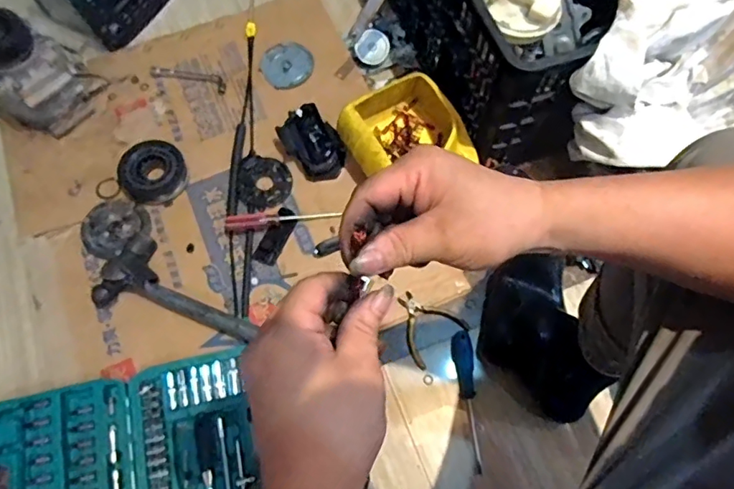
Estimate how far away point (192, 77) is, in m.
0.951
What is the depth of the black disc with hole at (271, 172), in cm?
85.8
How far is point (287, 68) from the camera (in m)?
0.947
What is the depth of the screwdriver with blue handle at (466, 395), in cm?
75.3
